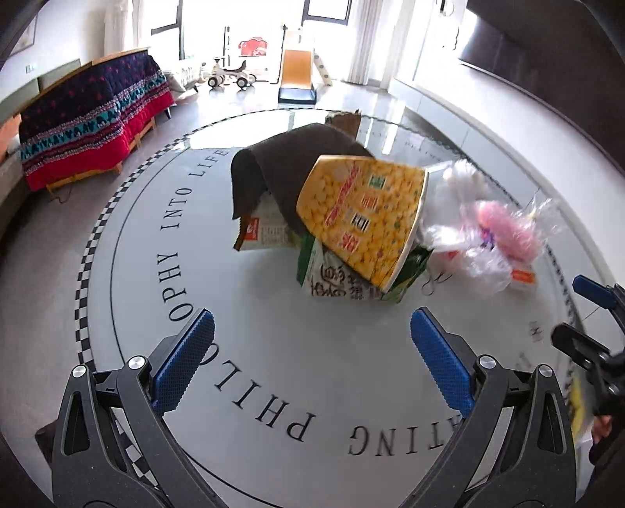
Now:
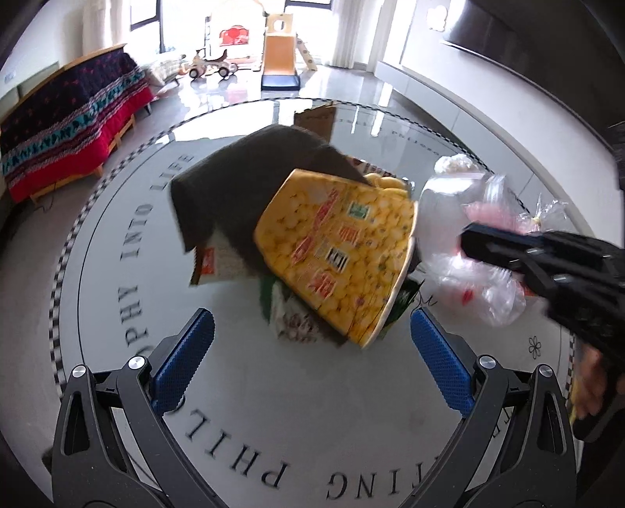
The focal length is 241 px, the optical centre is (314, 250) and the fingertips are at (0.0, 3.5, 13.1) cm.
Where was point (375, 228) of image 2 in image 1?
[391, 194]
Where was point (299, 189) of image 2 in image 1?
[325, 171]
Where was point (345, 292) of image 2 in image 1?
[367, 247]
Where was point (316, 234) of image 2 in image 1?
[342, 204]
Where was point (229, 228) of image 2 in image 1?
[278, 195]
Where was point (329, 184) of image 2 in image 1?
[350, 163]
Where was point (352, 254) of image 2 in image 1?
[373, 217]
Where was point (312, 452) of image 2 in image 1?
[337, 404]
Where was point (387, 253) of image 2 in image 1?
[401, 214]
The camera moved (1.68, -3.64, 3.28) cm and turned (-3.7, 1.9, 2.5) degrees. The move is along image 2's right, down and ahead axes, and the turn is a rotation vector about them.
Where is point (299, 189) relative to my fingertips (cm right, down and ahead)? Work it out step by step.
Same point in image 1: (325, 171)
Lens distortion: too large to triangulate
Depth ≈ 14.2 cm
Right of the camera = (x − centre x) × depth / focal length = (299 − 314) × 14.2 / 241 = -0.9 cm
Down from the camera = (y − centre y) × depth / focal length = (189 − 250) × 14.2 / 241 = -3.6 cm
Offset = (right, down, depth) − fingertips = (-0.9, -3.6, 14.2) − (0.0, 3.5, 13.1) = (-0.9, -7.1, 1.1) cm
Would the fingertips close on that exact spot? no
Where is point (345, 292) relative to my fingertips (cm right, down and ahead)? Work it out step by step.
Same point in image 1: (367, 247)
Lens distortion: small
Without the rotation = (367, 247) rotated by (3.7, -1.9, -2.5) degrees = (358, 229)
Parallax in y = 229 − 292 = -63 px
Pixels from centre = 229 − 250 = -21 px
Depth = (focal length × move down − pixels from centre × move ahead) / parallax = (241 × (-3.64) − (-21) × 3.28) / (-63) = (-877.24 − (-68.88)) / (-63) = -808.36 / (-63) = 12.8 cm
Right of the camera = (x − centre x) × depth / focal length = (345 − 314) × 12.8 / 241 = 1.6 cm
Down from the camera = (y − centre y) × depth / focal length = (292 − 250) × 12.8 / 241 = 2.2 cm
Offset = (right, down, depth) − fingertips = (1.6, 2.2, 12.8) − (0.0, 3.5, 13.1) = (1.6, -1.3, -0.3) cm
Would the fingertips close on that exact spot? maybe
